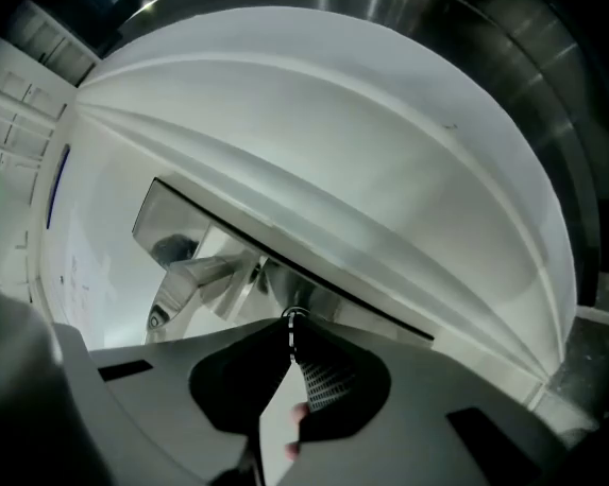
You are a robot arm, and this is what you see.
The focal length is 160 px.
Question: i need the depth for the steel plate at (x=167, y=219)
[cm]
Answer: Approximately 12.4 cm

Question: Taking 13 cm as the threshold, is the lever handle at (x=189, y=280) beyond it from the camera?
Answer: No

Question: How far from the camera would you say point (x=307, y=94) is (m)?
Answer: Approximately 0.081 m

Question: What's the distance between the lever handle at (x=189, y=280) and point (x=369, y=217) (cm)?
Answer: Approximately 11.0 cm

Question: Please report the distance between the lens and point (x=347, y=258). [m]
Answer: Approximately 0.105 m

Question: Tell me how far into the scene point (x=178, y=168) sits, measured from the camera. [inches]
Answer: Approximately 4.2 in

